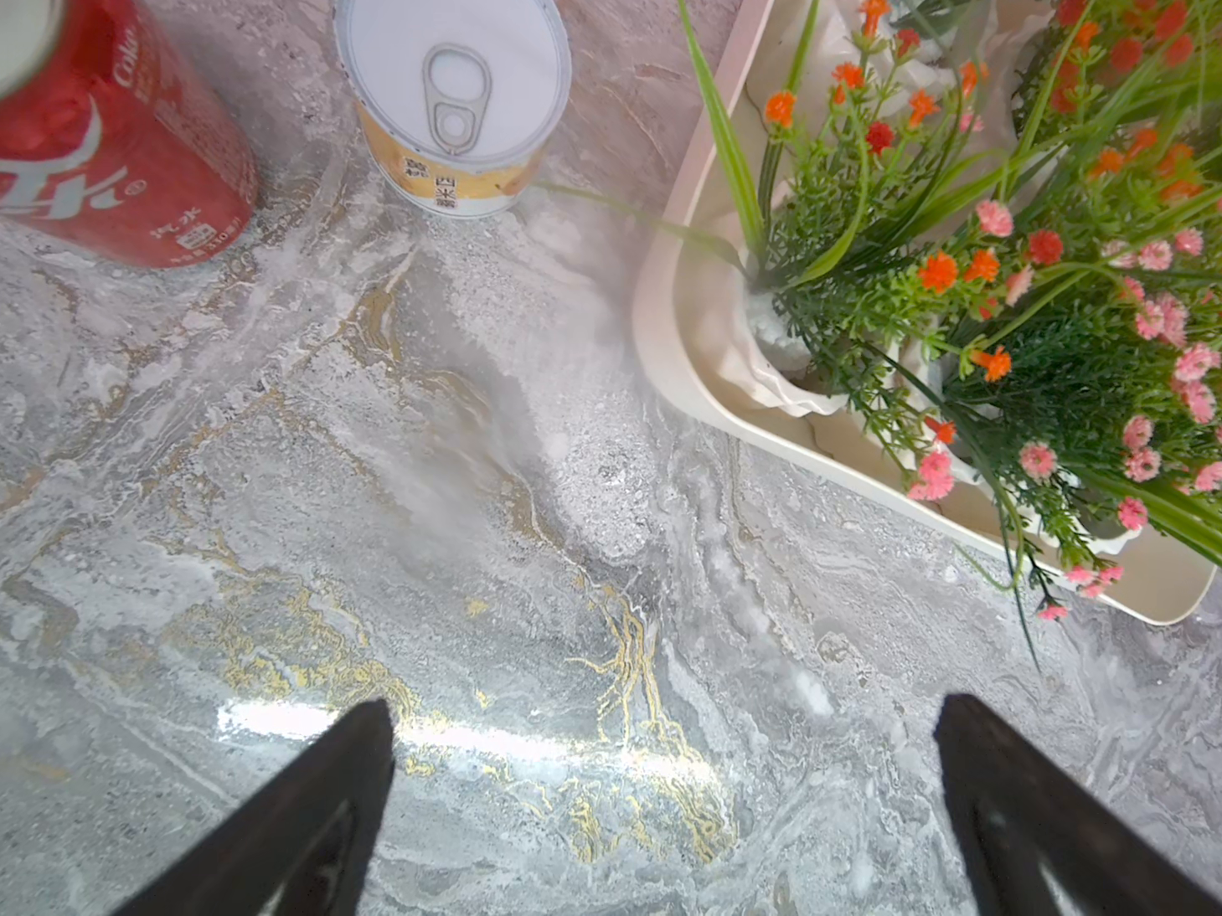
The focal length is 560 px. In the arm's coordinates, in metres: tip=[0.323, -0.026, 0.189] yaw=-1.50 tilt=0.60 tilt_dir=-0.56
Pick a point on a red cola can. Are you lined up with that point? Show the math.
Red cola can: at (40, 108)
Spot straight below the gripper: (524, 524)
Gap right in the picture ≈ -0.112 m
Gap up in the picture ≈ 0.108 m
Picture right, in the arm's axes = (cos(yaw), sin(yaw)) = (cos(-1.50), sin(-1.50)) = (0.071, -0.997)
Picture up, in the arm's axes = (-sin(yaw), cos(yaw)) = (0.997, 0.071)
Move = gap right × picture right + gap up × picture up = -0.112 × (0.071, -0.997) + 0.108 × (0.997, 0.071) = (0.100, 0.119) m
Target = tip + move = (0.323, -0.026) + (0.100, 0.119) = (0.423, 0.093) m
Length of the move = √(0.100² + 0.119²) = 0.155 m
Lined up (within 0.02 m)? 0.155 ≥ 0.02, so no
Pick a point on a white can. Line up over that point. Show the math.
White can: at (448, 24)
Spot straight below the gripper: (524, 524)
Gap right in the picture ≈ -0.033 m
Gap up in the picture ≈ 0.170 m
Picture right, in the arm's axes = (cos(yaw), sin(yaw)) = (cos(-1.50), sin(-1.50)) = (0.071, -0.997)
Picture up, in the arm's axes = (-sin(yaw), cos(yaw)) = (0.997, 0.071)
Move = gap right × picture right + gap up × picture up = -0.033 × (0.071, -0.997) + 0.170 × (0.997, 0.071) = (0.167, 0.045) m
Target = tip + move = (0.323, -0.026) + (0.167, 0.045) = (0.490, 0.019) m
Length of the move = √(0.167² + 0.045²) = 0.173 m
Lined up before moving (within 0.02 m)? 0.173 ≥ 0.02, so no
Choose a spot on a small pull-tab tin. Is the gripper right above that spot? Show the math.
Small pull-tab tin: at (453, 111)
Spot straight below the gripper: (524, 524)
Gap right in the picture ≈ -0.031 m
Gap up in the picture ≈ 0.144 m
Picture right, in the arm's axes = (cos(yaw), sin(yaw)) = (cos(-1.50), sin(-1.50)) = (0.071, -0.997)
Picture up, in the arm's axes = (-sin(yaw), cos(yaw)) = (0.997, 0.071)
Move = gap right × picture right + gap up × picture up = -0.031 × (0.071, -0.997) + 0.144 × (0.997, 0.071) = (0.141, 0.041) m
Target = tip + move = (0.323, -0.026) + (0.141, 0.041) = (0.464, 0.015) m
Length of the move = √(0.141² + 0.041²) = 0.147 m
Lined up (within 0.02 m)? 0.147 ≥ 0.02, so no
